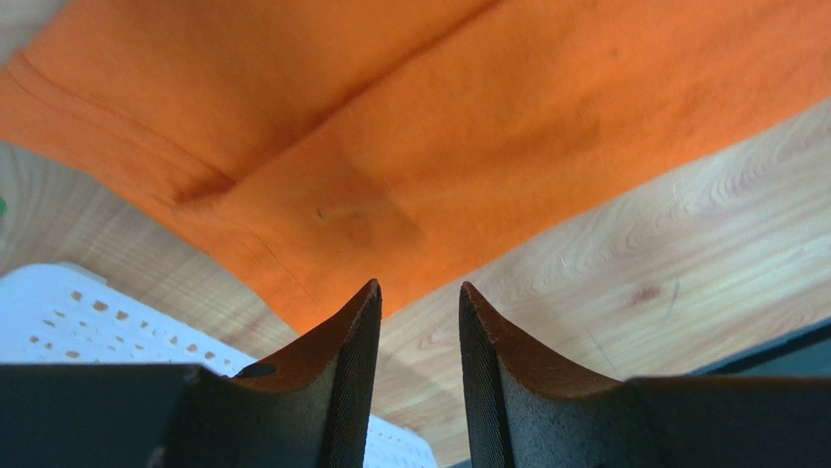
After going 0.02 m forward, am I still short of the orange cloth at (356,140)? yes
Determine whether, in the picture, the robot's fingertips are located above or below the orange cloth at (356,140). below
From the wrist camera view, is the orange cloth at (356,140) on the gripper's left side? yes
